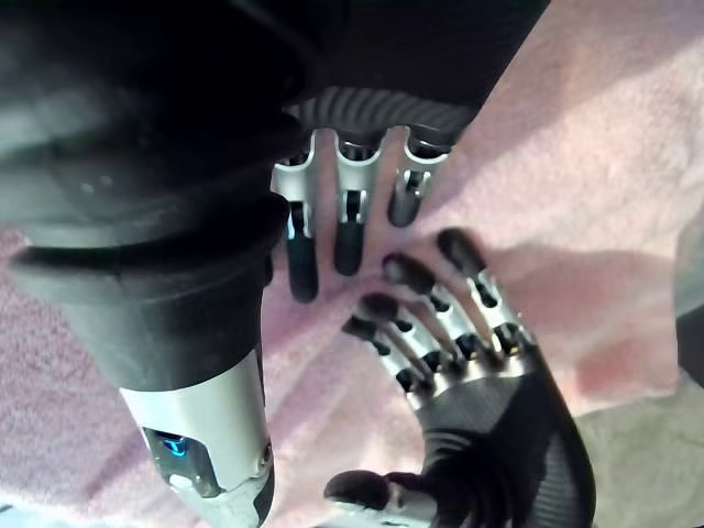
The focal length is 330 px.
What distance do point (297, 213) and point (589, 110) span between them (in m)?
0.15

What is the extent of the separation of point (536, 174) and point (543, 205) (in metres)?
0.02

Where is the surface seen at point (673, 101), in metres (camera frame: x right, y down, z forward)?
(0.170, -0.090, 0.167)

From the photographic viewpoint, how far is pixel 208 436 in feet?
0.26

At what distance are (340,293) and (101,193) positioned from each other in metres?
0.14

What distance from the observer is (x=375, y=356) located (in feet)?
0.71

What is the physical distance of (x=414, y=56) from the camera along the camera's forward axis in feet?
0.23

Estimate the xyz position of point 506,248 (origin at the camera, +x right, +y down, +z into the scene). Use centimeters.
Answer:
(9.8, -1.7, 20.0)

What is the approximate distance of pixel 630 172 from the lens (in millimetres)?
184

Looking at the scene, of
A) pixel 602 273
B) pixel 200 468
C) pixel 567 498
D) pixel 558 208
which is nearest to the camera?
pixel 200 468

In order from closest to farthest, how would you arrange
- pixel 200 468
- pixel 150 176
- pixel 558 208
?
pixel 150 176, pixel 200 468, pixel 558 208

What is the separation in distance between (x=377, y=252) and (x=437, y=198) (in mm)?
41

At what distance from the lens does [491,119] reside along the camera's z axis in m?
0.16

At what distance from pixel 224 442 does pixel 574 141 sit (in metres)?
0.20

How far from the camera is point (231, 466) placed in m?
0.09

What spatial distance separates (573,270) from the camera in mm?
221

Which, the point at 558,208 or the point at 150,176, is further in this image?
the point at 558,208

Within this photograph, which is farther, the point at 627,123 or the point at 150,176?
the point at 627,123

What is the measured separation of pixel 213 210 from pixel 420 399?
0.19 m

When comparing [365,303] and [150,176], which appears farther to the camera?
[365,303]

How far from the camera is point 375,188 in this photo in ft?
0.50

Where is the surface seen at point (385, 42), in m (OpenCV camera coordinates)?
(0.008, -0.044, 0.063)

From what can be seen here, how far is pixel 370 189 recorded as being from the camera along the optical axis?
0.15m
